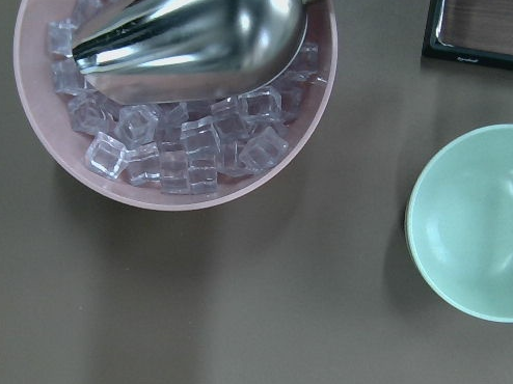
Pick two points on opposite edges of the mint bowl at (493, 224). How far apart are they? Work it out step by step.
Actual span ≈ 13.5 cm
Edges: (488, 126), (488, 320)
Span in the image = 320 − 126 = 194 px
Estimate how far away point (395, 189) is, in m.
0.389
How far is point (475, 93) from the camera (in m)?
0.388
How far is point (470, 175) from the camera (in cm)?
37.2
